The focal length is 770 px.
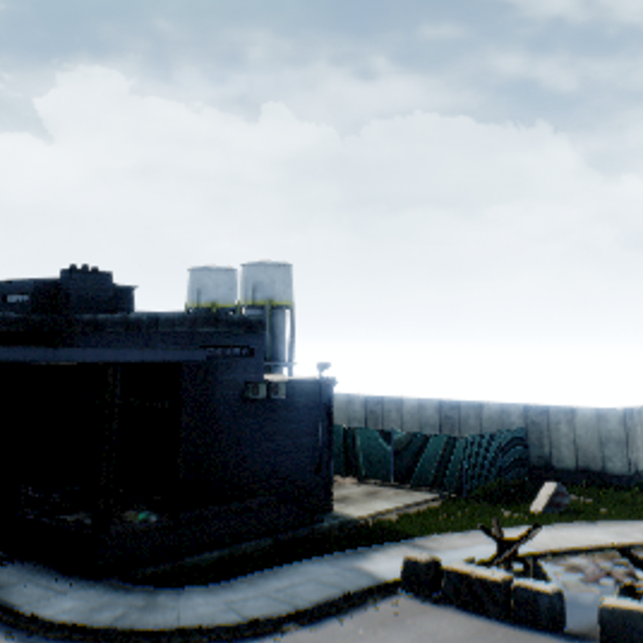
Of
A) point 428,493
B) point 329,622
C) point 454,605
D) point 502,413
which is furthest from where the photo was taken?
point 502,413

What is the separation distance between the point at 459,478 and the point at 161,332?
15770 millimetres

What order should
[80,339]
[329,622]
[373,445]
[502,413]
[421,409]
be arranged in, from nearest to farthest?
[329,622], [80,339], [373,445], [502,413], [421,409]

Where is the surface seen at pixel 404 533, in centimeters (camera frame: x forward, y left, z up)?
(2847, -272, -679)

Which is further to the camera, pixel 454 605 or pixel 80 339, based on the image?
pixel 80 339

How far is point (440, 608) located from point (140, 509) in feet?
31.6

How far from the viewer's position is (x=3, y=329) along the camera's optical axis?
29.1 metres

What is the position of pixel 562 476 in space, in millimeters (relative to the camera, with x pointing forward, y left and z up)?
(39591, -11375, -6847)

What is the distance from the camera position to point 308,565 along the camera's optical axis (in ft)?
79.3

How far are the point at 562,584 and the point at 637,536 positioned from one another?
6.41 meters

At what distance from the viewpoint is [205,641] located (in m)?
18.7

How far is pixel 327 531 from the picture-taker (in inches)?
1153

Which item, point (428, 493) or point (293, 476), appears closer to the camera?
point (293, 476)

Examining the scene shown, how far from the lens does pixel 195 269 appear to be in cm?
6472

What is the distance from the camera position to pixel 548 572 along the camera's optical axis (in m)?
24.7

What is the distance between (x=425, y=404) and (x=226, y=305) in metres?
25.2

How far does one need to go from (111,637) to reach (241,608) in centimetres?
307

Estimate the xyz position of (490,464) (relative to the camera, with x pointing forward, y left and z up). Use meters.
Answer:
(37.68, -7.61, -6.03)

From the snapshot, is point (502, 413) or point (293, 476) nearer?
point (293, 476)

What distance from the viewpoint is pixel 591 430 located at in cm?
3873

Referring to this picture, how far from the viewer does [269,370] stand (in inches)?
2366

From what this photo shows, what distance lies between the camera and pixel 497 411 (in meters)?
41.7

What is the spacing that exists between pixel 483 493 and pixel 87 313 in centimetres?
1866
